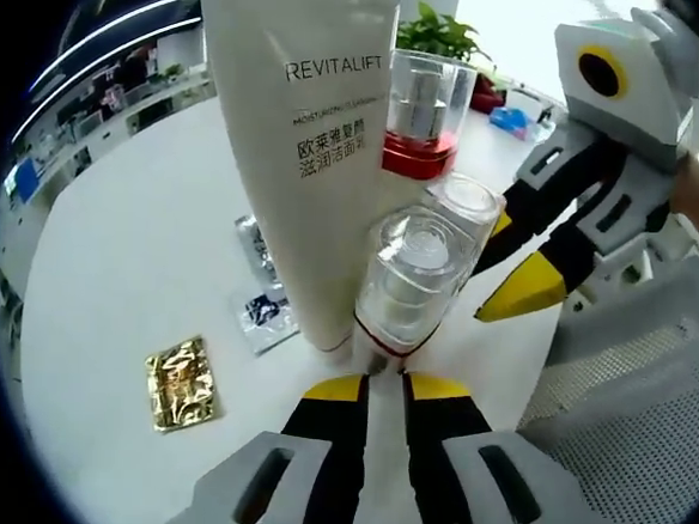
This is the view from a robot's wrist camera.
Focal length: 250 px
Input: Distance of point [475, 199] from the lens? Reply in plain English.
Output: It's 8.0 centimetres away.
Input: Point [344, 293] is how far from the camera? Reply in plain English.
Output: I'd say 10.1 centimetres.
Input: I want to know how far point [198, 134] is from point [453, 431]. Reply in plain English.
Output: Around 63.6 centimetres, point to point.
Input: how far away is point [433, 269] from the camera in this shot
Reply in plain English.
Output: Depth: 6.3 centimetres.
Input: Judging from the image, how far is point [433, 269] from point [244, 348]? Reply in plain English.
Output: Estimated: 15.3 centimetres.
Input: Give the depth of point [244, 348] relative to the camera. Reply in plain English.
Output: Roughly 16.4 centimetres.
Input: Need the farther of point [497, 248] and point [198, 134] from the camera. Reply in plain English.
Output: The farther one is point [198, 134].
